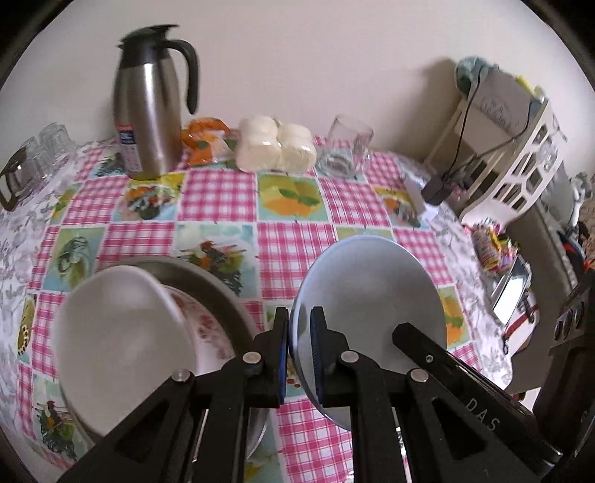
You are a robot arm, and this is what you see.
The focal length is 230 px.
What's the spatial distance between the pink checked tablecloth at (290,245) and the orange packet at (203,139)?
Estimated: 10.2 inches.

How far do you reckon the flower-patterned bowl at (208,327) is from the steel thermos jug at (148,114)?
Somewhere around 12.6 inches.

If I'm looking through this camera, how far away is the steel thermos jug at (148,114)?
Maybe 9.6 inches.

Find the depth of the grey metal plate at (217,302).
That's 7.9 inches.

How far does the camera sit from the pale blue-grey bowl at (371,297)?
I'd say 5.6 inches.

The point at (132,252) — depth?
The point at (132,252) sits about 10.2 inches away.

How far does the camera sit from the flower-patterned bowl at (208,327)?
About 7.6 inches.

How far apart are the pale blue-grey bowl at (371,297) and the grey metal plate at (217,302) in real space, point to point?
About 5.4 inches.

